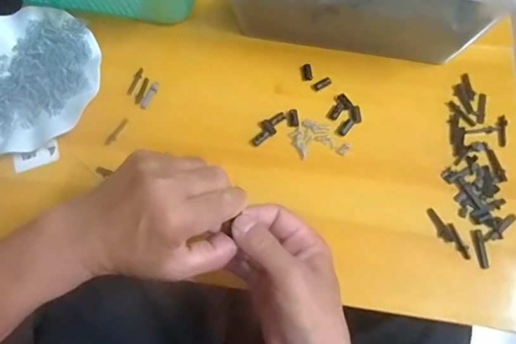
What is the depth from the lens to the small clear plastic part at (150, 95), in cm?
52.0
